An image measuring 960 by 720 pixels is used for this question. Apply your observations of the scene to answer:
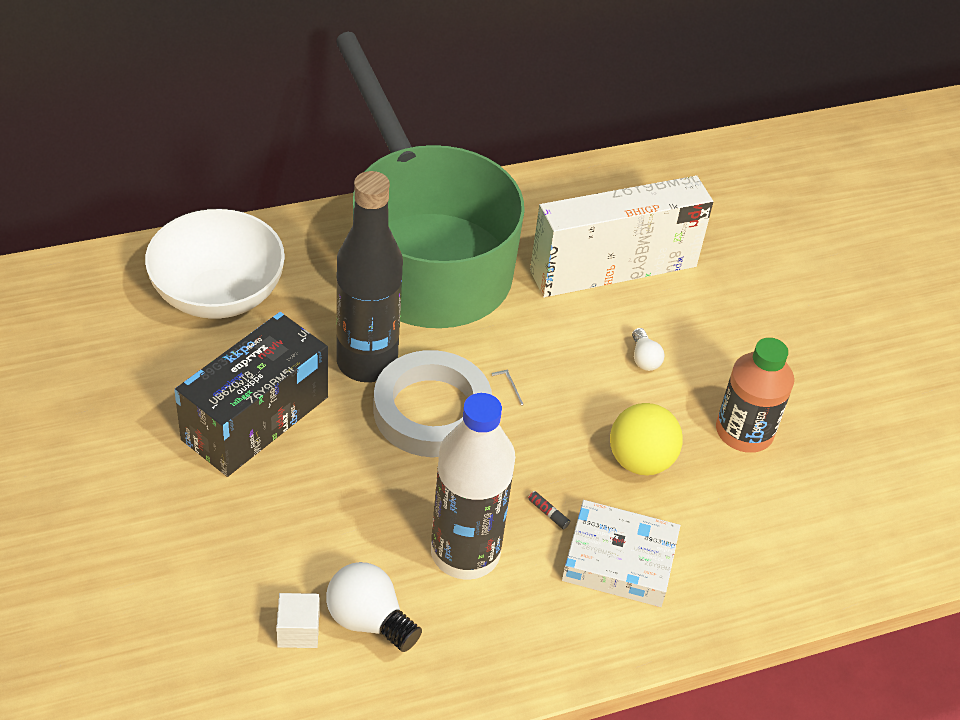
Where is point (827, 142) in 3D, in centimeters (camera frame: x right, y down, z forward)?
(40.3, -25.2, 171.8)

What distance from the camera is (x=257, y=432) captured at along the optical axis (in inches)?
52.73

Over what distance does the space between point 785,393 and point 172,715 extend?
0.606m

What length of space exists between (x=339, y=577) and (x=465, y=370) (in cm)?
27.7

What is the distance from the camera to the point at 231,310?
4.671ft

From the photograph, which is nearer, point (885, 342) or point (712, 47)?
point (885, 342)

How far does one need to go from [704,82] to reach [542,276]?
0.553 m

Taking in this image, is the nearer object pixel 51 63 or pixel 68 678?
pixel 68 678

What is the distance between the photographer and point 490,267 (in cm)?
143.9

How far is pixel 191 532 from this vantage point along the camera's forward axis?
4.265 ft

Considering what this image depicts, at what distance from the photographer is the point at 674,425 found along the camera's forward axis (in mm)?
1345

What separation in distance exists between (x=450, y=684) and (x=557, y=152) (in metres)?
0.903

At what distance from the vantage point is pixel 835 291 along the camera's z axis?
1.558 meters

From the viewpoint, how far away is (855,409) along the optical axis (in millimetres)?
1452

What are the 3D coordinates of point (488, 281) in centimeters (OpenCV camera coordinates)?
(0.8, -7.7, 145.4)

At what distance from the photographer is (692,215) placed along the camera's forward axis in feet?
4.922

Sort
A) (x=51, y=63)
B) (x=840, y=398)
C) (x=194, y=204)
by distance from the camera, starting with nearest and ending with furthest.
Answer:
(x=840, y=398) < (x=51, y=63) < (x=194, y=204)
